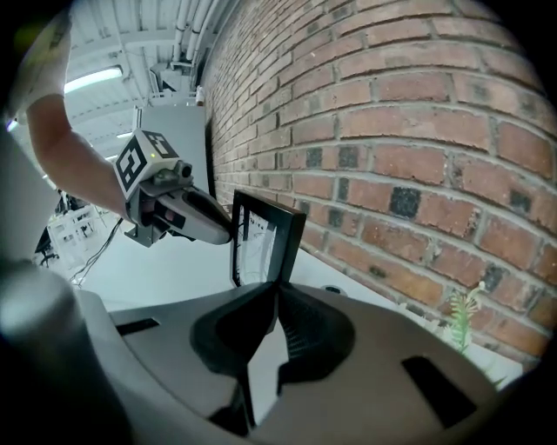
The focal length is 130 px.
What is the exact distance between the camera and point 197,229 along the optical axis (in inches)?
5.90

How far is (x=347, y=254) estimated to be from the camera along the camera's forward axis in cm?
24.2

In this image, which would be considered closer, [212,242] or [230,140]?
[212,242]

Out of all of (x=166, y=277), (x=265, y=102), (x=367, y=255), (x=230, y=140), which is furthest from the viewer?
(x=230, y=140)

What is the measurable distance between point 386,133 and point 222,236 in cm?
27.8

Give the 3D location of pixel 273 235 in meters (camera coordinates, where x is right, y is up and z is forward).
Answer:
(-0.005, -0.013, 0.114)

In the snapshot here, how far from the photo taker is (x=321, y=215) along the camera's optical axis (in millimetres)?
277

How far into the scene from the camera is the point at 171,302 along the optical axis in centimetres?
17.7

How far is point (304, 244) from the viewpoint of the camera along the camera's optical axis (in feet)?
1.111

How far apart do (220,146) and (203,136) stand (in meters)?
0.274

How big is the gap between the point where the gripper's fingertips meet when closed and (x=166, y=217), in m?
0.151

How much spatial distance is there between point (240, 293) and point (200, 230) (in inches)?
4.21

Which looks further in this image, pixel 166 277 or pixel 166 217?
pixel 166 277

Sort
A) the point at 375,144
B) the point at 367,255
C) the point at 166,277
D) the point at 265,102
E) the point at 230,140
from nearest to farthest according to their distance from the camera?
the point at 375,144
the point at 367,255
the point at 166,277
the point at 265,102
the point at 230,140

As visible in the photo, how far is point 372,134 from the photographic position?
0.522ft

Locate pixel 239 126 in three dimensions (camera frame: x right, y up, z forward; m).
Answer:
(-0.175, 0.415, 0.501)

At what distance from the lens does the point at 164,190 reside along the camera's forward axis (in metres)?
0.137

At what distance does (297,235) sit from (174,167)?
0.656 feet

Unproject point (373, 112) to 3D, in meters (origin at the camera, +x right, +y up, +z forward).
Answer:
(0.146, 0.167, 0.144)

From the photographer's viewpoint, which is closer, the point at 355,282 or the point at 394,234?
the point at 394,234

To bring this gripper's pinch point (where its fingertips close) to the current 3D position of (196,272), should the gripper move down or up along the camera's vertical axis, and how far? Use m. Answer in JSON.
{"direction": "down", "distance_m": 0.065}

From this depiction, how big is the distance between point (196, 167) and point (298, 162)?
0.949 meters

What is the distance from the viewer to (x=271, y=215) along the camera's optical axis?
11.4 centimetres

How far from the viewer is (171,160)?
146mm

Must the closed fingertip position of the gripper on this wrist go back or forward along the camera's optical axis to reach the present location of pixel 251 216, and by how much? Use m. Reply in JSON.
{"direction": "forward", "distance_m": 0.028}

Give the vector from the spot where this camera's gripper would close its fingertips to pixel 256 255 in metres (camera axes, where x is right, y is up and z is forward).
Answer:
(-0.017, 0.016, 0.028)

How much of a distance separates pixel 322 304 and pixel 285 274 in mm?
47
